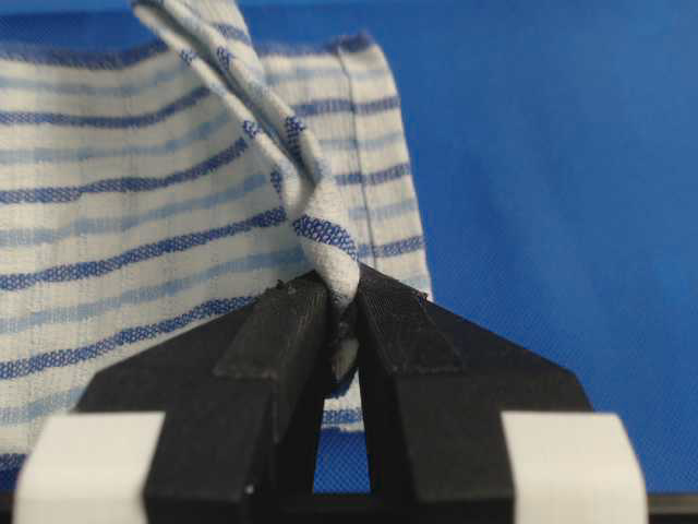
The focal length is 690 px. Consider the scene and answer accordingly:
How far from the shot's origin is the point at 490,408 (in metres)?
0.087

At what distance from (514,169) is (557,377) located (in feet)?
0.578

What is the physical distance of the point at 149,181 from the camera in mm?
234

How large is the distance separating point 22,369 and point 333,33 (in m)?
0.166

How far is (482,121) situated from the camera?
0.261 m

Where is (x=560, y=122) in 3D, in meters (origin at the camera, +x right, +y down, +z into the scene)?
(0.085, -0.051, 0.264)

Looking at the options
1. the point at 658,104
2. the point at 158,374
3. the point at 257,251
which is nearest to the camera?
the point at 158,374

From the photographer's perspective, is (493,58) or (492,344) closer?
(492,344)

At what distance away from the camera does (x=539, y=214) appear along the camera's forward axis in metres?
0.249

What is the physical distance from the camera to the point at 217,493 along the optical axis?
7.4 cm

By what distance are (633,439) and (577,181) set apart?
92 mm

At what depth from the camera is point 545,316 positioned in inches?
9.23

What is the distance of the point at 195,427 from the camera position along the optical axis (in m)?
0.086

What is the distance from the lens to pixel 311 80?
247mm

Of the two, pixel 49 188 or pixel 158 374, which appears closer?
pixel 158 374

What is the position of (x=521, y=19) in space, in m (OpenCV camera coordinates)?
(0.075, -0.097, 0.281)

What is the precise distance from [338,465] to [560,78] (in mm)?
170

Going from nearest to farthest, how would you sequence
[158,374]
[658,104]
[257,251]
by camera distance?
[158,374]
[257,251]
[658,104]

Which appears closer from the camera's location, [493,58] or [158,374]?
[158,374]

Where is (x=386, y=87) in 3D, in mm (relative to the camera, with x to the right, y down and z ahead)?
(17, -59, 243)

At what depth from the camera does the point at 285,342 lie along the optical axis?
0.107 m

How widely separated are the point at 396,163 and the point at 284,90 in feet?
0.160

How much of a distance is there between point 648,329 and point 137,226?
6.88 inches
